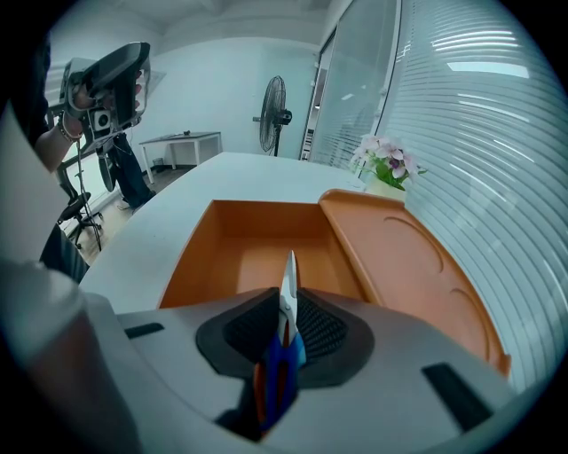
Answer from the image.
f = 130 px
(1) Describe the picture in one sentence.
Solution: A gripper holds a pair of scissors in front of an open orange box on a white table, with flowers, a fan and a person holding a device in the background.
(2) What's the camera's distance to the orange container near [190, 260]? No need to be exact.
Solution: About 9 cm.
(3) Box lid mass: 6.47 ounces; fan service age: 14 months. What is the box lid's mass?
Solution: 6.47 ounces
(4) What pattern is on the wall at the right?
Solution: Horizontal stripes, like blinds
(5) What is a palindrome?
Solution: A palindrome is a word or phrase that reads the same forwards and backwards.
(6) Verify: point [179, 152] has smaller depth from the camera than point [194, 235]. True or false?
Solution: False.
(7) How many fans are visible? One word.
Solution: One
